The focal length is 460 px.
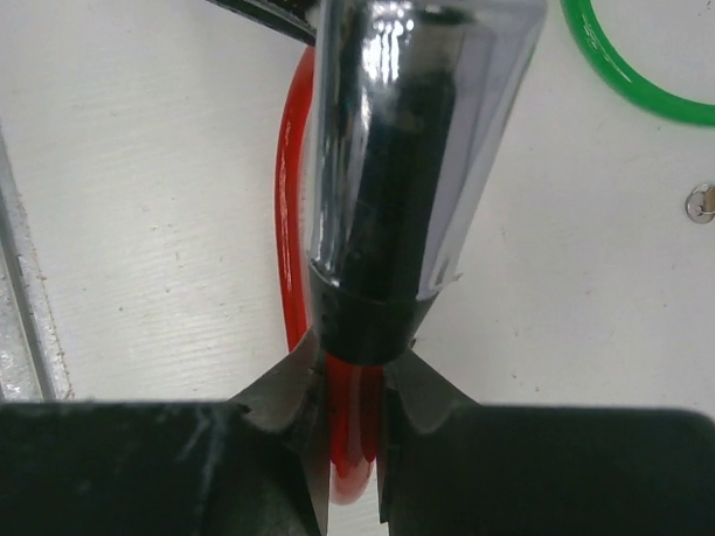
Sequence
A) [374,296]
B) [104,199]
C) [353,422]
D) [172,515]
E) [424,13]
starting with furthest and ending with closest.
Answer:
[104,199], [353,422], [374,296], [424,13], [172,515]

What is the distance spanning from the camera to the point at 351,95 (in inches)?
2.62

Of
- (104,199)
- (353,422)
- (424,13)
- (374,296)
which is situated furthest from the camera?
(104,199)

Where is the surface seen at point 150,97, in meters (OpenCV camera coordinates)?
(-0.117, -0.096, 0.255)

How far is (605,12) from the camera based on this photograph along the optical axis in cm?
25.9

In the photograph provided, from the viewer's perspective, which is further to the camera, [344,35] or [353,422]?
[353,422]

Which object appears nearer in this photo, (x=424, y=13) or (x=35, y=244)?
(x=424, y=13)

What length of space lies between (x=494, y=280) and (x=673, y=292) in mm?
111

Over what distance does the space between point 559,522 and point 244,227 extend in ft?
0.813

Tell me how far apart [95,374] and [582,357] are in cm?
29.0

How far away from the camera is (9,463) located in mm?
32

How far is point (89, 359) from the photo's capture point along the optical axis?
26.4 cm

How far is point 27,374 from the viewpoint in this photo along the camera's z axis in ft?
0.871

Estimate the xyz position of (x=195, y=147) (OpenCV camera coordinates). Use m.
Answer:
(-0.092, -0.068, 0.257)

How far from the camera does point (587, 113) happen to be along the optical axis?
263mm

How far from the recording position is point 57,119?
0.254 metres

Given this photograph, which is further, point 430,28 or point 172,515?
point 430,28

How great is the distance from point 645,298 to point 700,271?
37 mm

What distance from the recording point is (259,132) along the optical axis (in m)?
0.258

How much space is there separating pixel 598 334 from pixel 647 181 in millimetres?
95

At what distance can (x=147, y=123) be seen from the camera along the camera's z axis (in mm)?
255

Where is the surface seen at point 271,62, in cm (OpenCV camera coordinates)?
(-4.8, -11.6, 25.5)

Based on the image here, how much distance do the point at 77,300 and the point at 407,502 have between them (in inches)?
10.27
